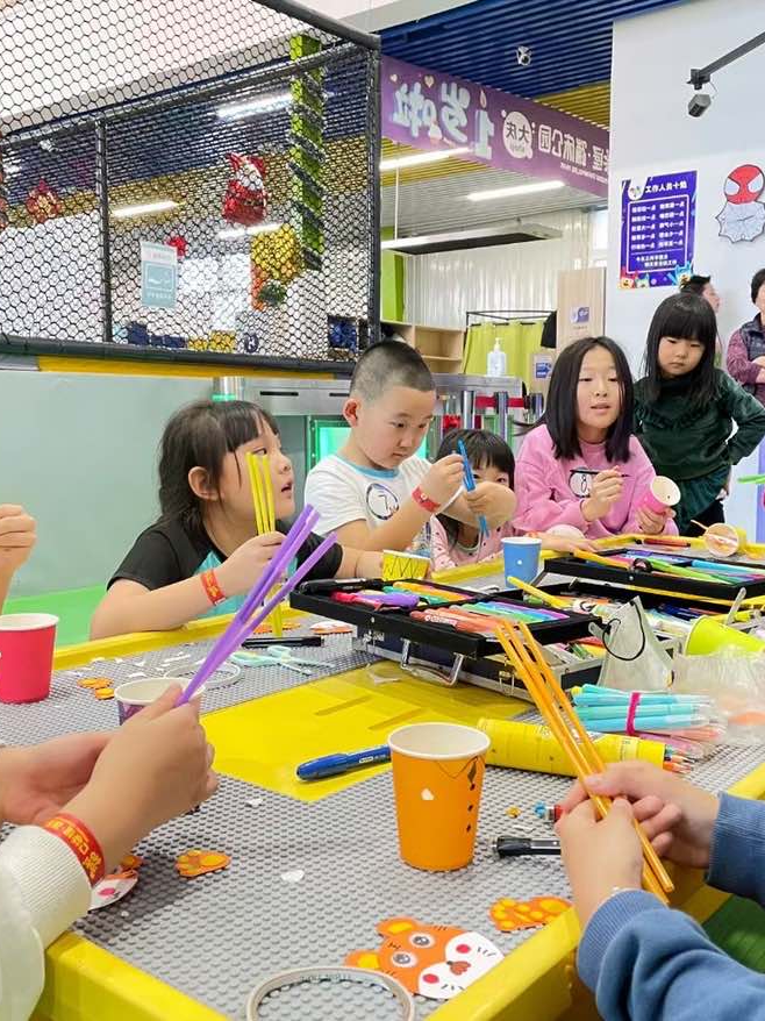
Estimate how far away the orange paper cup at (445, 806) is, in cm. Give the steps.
Edge pixels: (438, 723), (438, 872)
Actual size ≈ 10.6 cm
Size in the image = 872 − 723 = 149 px
Focal length ≈ 940 px
Depth = focal length × actual size / size in the image = 940 × 10.6 / 149 = 66.9 cm
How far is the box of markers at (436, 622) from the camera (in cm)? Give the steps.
Edge pixels: (294, 607), (590, 633)
Actual size ≈ 35.8 cm
Size in the image = √((590 − 294)² + (633 − 607)²) = 297 px
Depth = focal length × actual size / size in the image = 940 × 35.8 / 297 = 113.3 cm
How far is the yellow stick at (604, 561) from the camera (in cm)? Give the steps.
Edge pixels: (573, 552), (630, 567)
Actual size ≈ 10.0 cm
Size in the image = √((630 − 573)² + (567 − 552)²) = 59 px
Depth = focal length × actual size / size in the image = 940 × 10.0 / 59 = 159.3 cm
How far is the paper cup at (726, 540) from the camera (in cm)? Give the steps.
Edge pixels: (703, 540), (745, 540)
Actual size ≈ 9.0 cm
Size in the image = 745 − 703 = 42 px
Depth = focal length × actual size / size in the image = 940 × 9.0 / 42 = 201.4 cm
